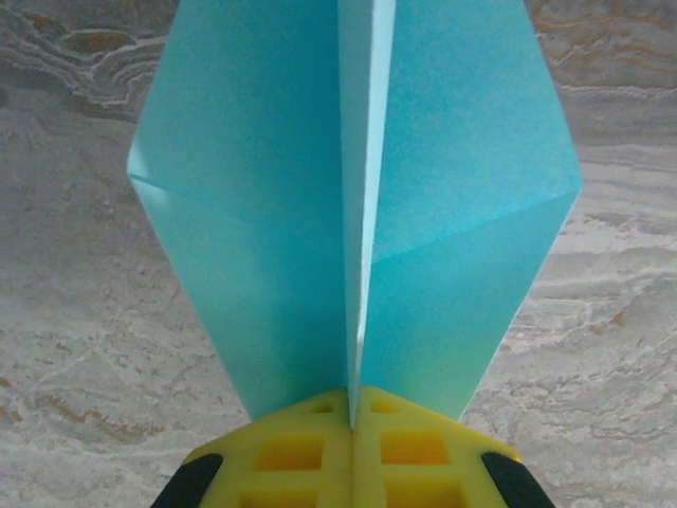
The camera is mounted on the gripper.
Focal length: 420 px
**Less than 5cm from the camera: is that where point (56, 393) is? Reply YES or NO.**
NO

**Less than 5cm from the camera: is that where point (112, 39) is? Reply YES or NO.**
NO

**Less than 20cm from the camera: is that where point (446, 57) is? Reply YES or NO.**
YES

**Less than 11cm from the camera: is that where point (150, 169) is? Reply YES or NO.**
YES

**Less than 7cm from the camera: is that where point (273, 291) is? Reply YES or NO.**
NO

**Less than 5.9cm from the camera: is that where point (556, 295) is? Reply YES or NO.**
NO

